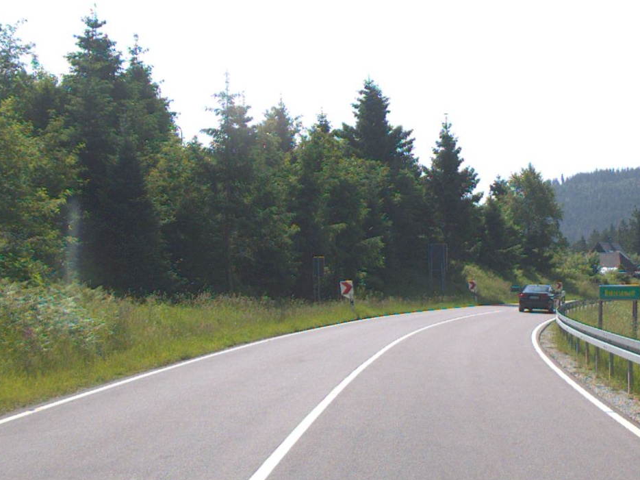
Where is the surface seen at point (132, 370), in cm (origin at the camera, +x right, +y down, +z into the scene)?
(-325, 218, 1970)

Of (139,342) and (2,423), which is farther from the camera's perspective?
(139,342)

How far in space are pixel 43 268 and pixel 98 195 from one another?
4.93m

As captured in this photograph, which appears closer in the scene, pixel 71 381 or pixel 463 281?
pixel 71 381

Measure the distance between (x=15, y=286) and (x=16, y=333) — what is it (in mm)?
4641

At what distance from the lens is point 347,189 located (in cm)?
6273

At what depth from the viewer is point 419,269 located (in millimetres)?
76047

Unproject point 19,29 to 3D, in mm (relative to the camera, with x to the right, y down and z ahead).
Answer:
(-12398, -8287, 48033)

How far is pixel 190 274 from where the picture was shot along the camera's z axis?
4579cm

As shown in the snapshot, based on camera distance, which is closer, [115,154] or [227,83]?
[115,154]

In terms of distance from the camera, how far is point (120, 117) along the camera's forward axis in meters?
48.2

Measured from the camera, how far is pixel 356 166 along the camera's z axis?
73.1 m

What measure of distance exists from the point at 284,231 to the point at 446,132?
27678 millimetres

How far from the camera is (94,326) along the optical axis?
24.8 m

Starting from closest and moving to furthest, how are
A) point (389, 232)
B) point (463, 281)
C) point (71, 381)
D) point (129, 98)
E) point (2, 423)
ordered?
point (2, 423) → point (71, 381) → point (129, 98) → point (389, 232) → point (463, 281)

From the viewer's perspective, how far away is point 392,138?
258 ft

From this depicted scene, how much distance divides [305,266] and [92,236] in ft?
68.3

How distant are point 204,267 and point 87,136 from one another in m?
7.03

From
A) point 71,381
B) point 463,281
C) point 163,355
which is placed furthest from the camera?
point 463,281

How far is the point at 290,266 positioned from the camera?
5455cm

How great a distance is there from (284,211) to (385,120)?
25.0m

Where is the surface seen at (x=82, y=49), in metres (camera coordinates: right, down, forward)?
(-10.14, -7.80, 49.48)

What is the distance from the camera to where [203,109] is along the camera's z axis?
47.3m
